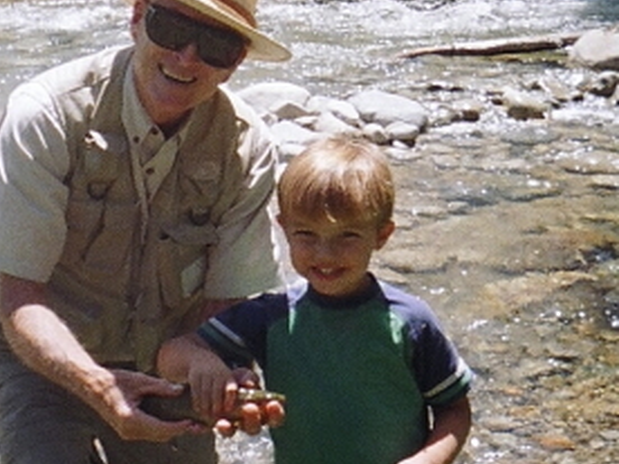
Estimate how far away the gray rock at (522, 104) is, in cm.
1139.8
